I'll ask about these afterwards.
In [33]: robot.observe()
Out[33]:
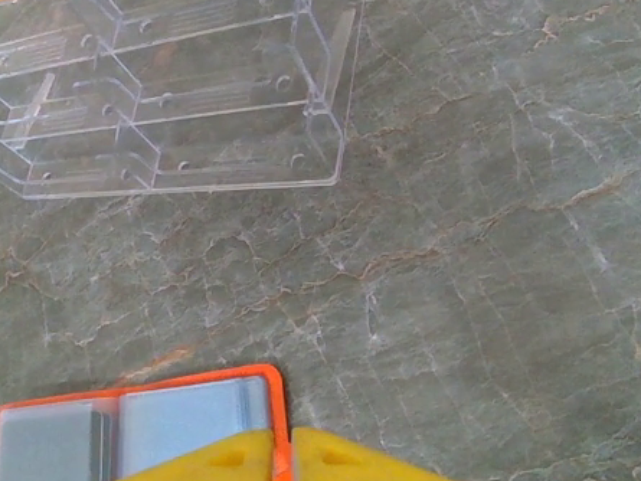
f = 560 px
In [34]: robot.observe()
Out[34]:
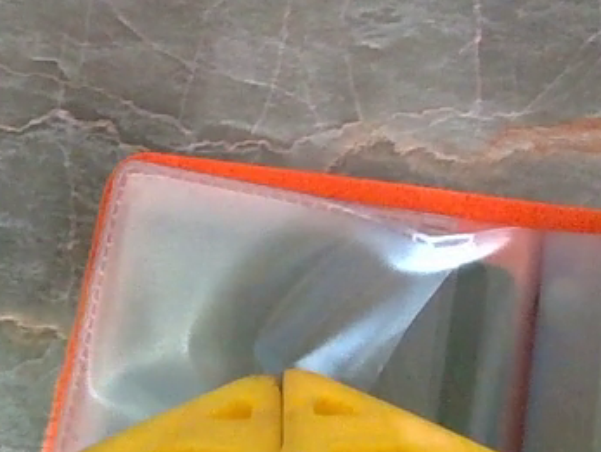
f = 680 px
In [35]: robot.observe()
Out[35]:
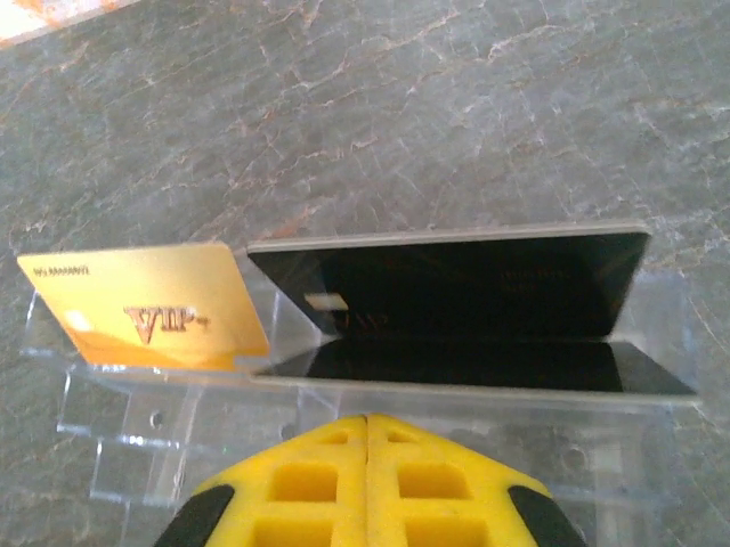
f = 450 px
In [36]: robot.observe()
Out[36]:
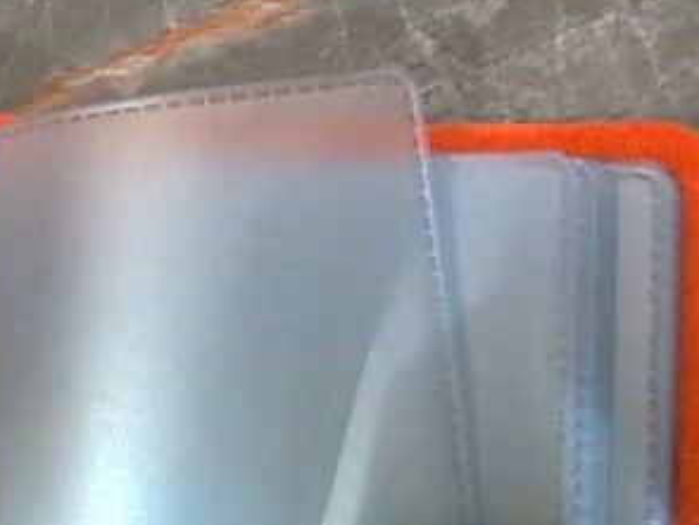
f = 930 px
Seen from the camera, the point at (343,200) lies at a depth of 9.4cm.
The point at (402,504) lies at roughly 9.4cm from the camera.
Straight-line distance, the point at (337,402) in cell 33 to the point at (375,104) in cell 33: 12.2cm.
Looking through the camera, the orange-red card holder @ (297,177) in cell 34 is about 10.9cm away.
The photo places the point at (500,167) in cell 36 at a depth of 9.2cm.
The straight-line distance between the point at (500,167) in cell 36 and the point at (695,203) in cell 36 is 2.0cm.
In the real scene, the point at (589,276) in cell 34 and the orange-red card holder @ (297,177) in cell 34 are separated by 4.6cm, point to point.
